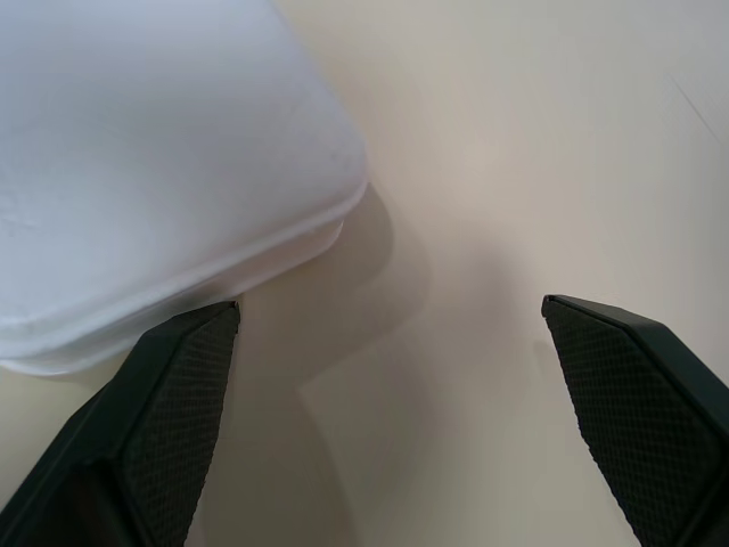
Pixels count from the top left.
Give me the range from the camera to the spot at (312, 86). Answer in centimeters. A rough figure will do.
10 cm.
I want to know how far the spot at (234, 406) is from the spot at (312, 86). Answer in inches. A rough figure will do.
3 in.
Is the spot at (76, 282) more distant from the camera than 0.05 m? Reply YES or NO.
YES.
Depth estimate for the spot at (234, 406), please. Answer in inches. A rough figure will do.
4 in.
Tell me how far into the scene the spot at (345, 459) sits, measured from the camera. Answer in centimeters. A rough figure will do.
9 cm.
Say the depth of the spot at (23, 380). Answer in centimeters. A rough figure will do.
7 cm.
